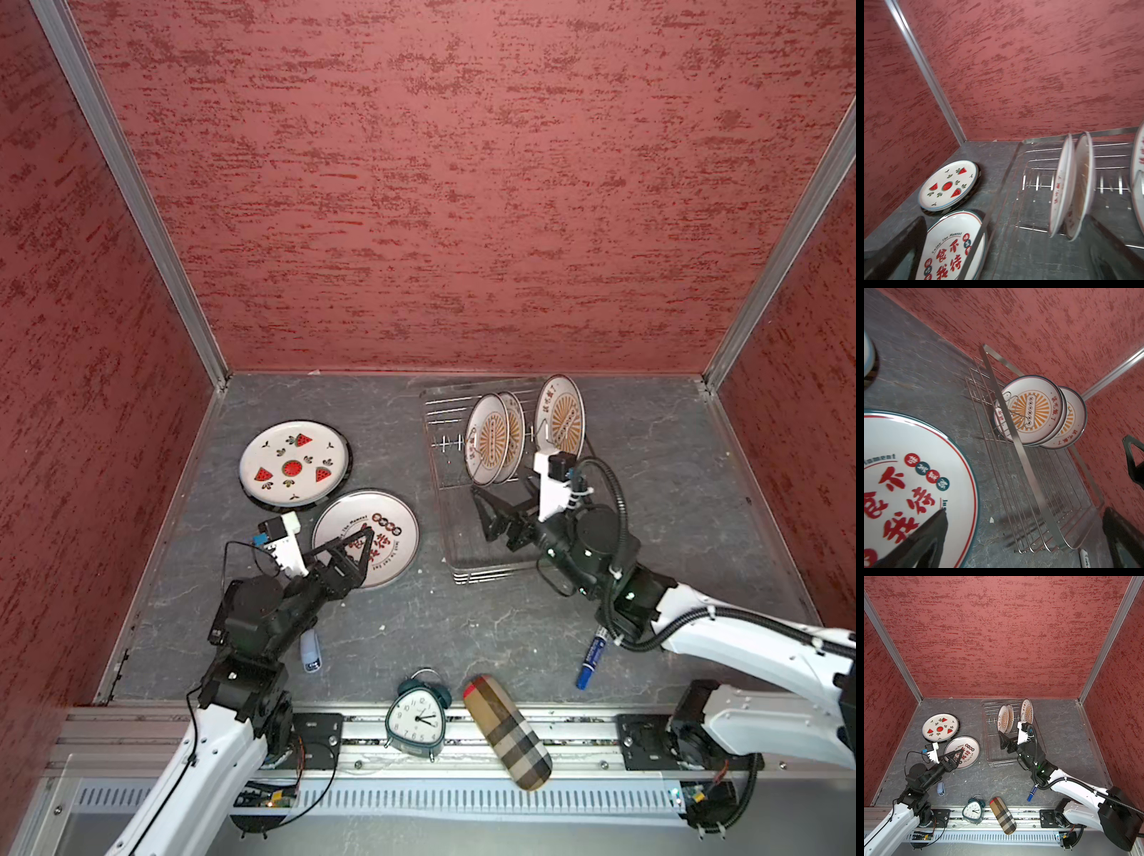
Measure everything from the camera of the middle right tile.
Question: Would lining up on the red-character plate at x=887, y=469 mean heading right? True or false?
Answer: False

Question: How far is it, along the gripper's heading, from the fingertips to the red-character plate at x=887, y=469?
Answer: 8.1 centimeters

